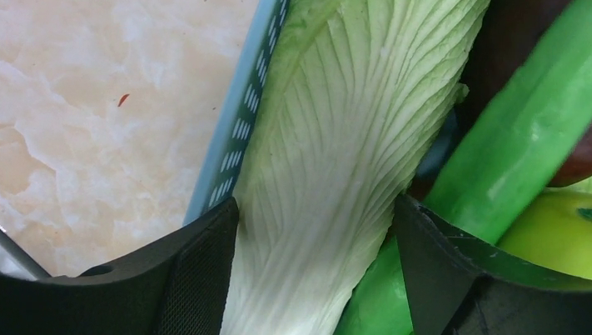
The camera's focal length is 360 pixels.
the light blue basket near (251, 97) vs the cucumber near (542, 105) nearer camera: The cucumber.
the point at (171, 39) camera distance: 0.209 m.
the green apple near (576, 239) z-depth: 0.114 m.
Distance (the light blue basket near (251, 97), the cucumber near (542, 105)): 0.099 m.
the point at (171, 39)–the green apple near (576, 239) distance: 0.214 m.
